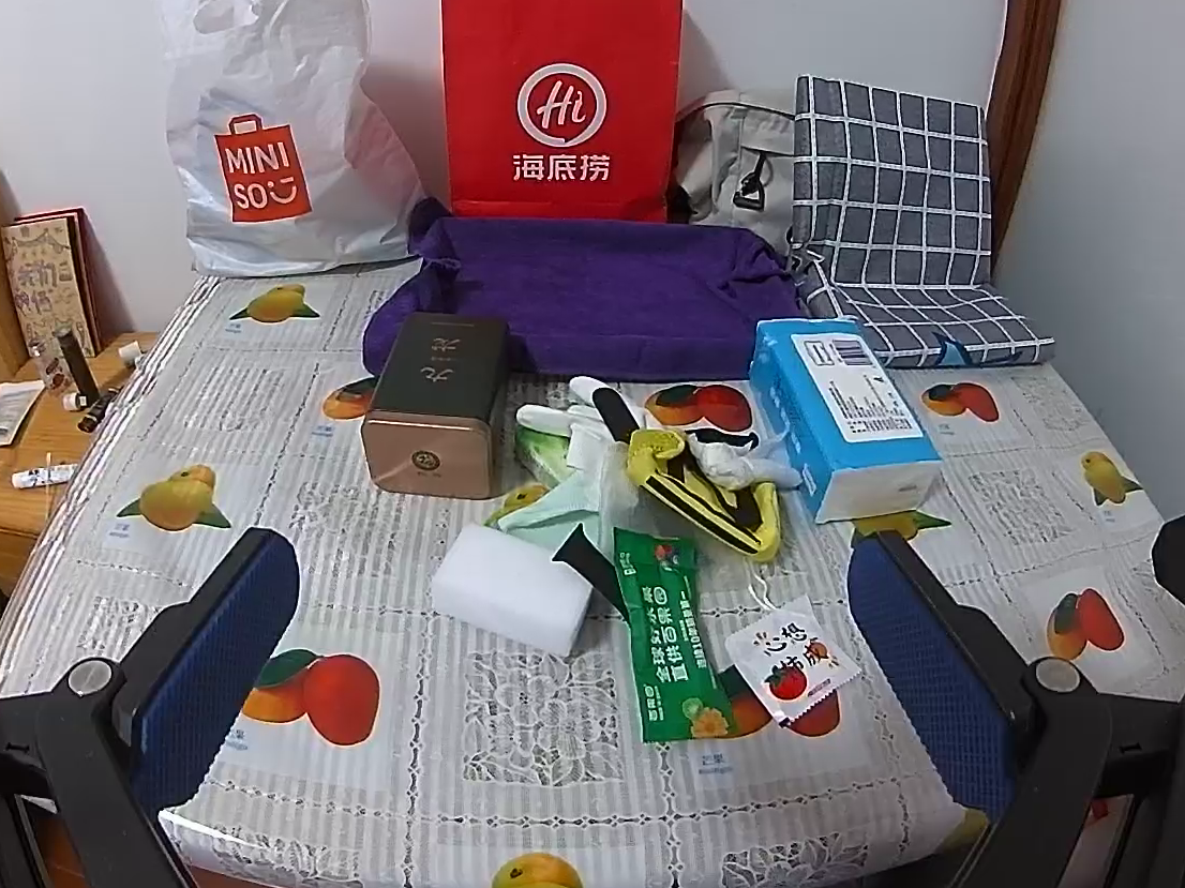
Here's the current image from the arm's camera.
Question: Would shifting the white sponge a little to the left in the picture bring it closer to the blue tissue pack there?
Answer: no

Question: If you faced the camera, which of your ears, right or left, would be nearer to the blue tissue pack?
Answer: left

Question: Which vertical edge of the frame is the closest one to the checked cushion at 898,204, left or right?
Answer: right

